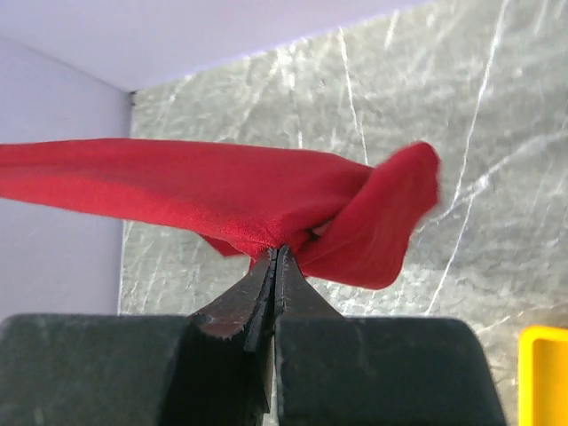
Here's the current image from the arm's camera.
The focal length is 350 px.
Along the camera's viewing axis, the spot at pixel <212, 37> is 63.0 cm out.
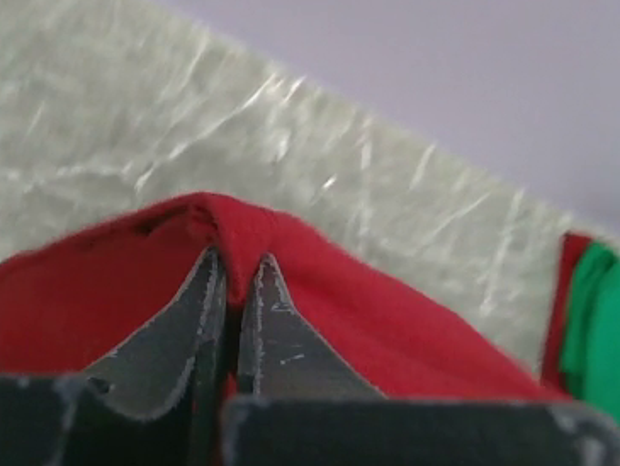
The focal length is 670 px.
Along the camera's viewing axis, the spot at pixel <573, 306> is 80.1 cm out.
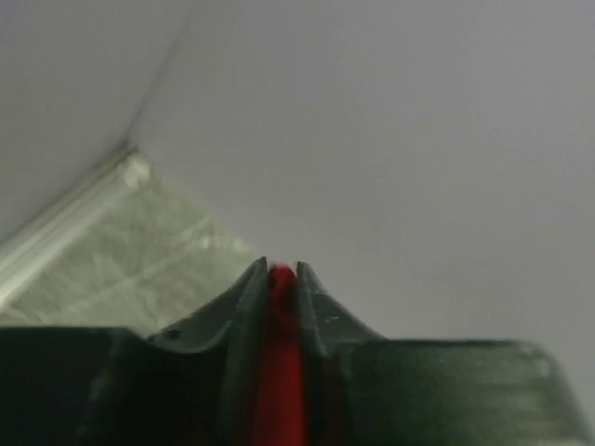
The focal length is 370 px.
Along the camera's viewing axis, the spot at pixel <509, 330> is 53.7 cm out.
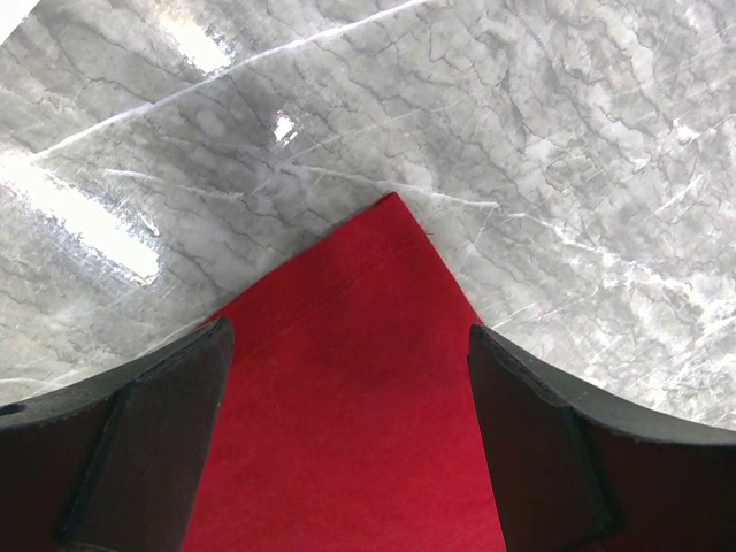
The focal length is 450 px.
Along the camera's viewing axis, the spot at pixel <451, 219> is 19.1 cm out.
